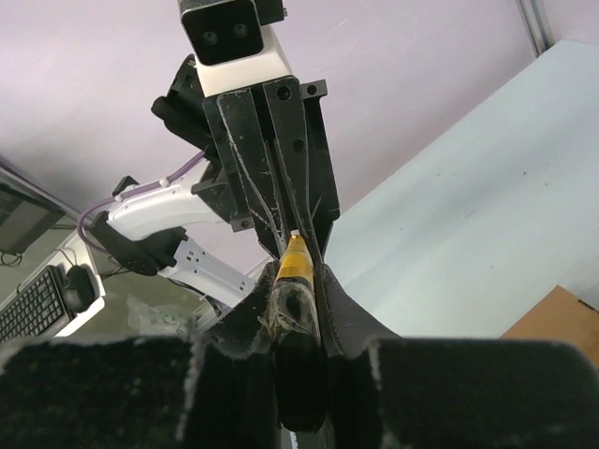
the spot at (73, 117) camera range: 716 mm.
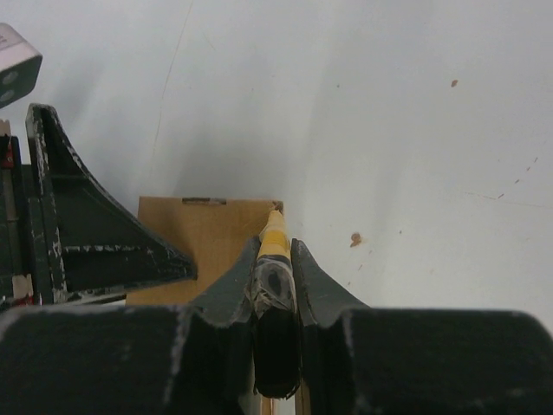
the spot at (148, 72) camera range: 318 mm.
